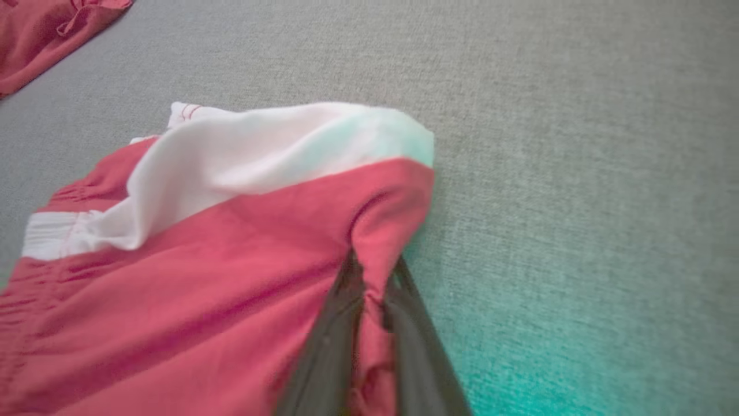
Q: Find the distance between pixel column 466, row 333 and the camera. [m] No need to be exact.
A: Around 0.09 m.
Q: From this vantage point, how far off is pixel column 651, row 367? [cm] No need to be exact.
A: Around 8 cm.
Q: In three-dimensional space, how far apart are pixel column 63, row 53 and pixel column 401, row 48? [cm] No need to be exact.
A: Best guess: 34 cm.
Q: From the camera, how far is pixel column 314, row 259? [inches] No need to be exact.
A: Maybe 4 in.
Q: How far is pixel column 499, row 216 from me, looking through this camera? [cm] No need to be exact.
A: It's 10 cm away.
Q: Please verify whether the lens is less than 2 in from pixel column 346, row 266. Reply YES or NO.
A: NO
